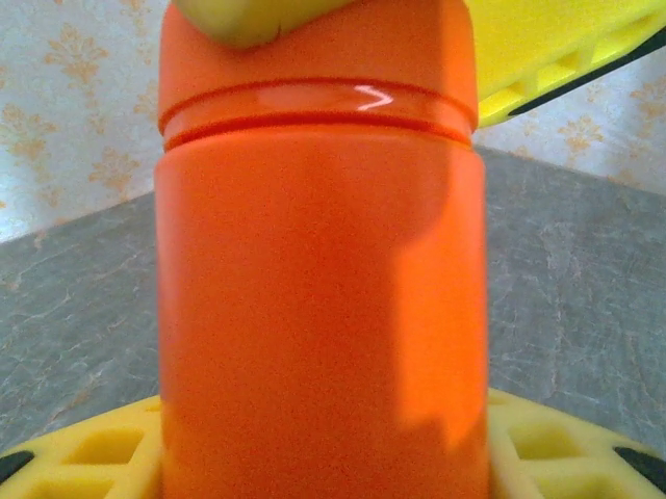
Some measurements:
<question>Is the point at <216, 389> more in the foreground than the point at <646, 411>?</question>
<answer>Yes</answer>
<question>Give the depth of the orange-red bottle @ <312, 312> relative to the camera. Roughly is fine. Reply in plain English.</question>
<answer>The z-distance from the camera to the orange-red bottle @ <312, 312> is 0.05 metres.</answer>
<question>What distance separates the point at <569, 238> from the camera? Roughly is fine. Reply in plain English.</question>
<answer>The photo places the point at <569, 238> at a depth of 0.41 metres.</answer>
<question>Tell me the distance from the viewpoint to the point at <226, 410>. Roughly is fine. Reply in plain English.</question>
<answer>The z-distance from the camera to the point at <226, 410> is 0.05 metres.</answer>
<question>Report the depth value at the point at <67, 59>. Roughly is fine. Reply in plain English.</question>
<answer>The photo places the point at <67, 59> at a depth of 0.41 metres.</answer>
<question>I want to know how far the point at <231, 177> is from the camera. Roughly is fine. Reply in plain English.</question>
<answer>The distance from the camera to the point at <231, 177> comes out to 0.05 metres.</answer>
